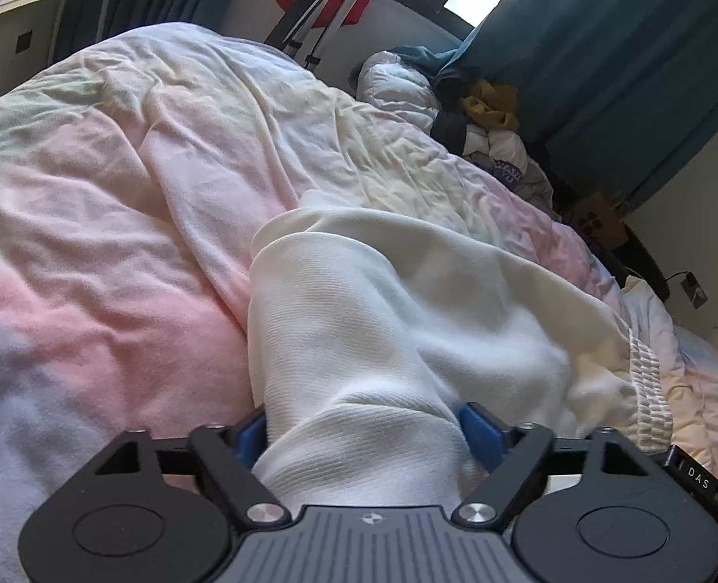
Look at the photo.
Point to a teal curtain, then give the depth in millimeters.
612,71, 1137 mm

